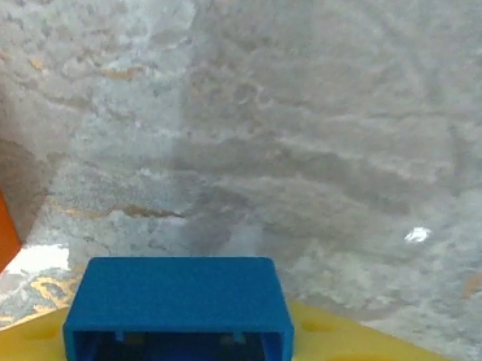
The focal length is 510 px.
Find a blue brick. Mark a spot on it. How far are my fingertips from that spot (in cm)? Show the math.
Where the fingertips would meet: pixel (178, 331), depth ≈ 9.3 cm
Blue brick: pixel (178, 343), depth ≈ 7.9 cm
Ahead = object depth - fingertip depth = 7.9 - 9.3 = -1.4 cm
Right of the fingertips ≈ 0.0 cm
Down from the fingertips ≈ -0.3 cm
Total distance = √(ahead² + right² + down²) = √((-1.4)² + 0.0² + (-0.3)²) = 1.4 cm
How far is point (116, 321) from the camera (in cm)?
7.2
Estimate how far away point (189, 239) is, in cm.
10.1
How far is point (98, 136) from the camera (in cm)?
9.8
